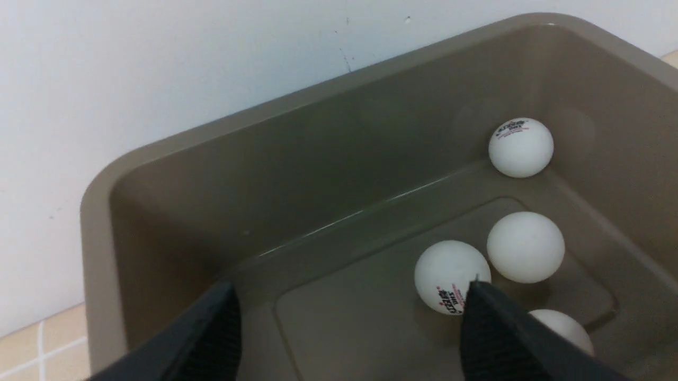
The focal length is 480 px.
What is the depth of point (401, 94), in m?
0.29
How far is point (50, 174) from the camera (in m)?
0.25
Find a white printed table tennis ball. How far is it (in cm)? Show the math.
Position in the image: (451, 263)
Edges: (425, 303), (473, 247)
Apparent size = √((473 − 425)² + (303 − 247)²) = 74 px
Physical size ≈ 4.0 cm
Distance from the camera = focal length × physical size ÷ apparent size = 480 × 4.0 ÷ 74 = 25.9 cm
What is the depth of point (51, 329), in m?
0.29
